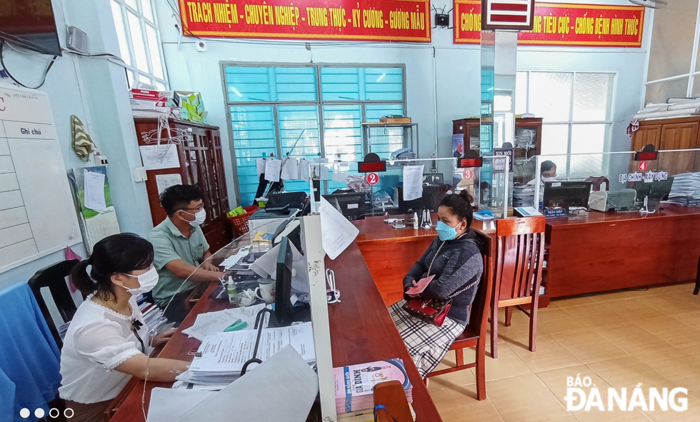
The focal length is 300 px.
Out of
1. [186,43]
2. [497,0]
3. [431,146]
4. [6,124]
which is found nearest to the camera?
[6,124]

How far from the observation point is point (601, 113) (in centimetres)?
552

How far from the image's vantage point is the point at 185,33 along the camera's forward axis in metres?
4.01

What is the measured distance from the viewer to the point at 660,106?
4816mm

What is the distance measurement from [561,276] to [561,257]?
0.17 m

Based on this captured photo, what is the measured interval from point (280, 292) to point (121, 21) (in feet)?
12.1

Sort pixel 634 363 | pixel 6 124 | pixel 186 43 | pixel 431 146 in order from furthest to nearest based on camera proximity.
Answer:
pixel 431 146
pixel 186 43
pixel 634 363
pixel 6 124

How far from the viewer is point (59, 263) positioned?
1.41 metres

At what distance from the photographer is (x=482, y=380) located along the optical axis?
1.64 m

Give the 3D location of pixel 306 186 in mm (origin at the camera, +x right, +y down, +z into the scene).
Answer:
(-718, -397, 4891)

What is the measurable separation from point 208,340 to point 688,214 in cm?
376

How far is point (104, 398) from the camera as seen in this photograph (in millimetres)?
1003

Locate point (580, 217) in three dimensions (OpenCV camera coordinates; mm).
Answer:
(2036, 57, 2646)

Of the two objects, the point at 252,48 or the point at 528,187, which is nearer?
the point at 528,187

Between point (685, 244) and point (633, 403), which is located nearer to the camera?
point (633, 403)

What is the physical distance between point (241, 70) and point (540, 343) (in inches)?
187

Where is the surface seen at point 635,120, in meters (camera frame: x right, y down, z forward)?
(4.90, -1.56, 5.14)

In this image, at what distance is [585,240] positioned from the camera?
2.50 metres

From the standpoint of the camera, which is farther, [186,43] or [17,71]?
[186,43]

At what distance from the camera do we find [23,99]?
154 centimetres

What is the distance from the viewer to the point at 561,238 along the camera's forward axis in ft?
8.04

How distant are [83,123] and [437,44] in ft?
15.3

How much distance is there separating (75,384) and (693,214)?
13.9 feet
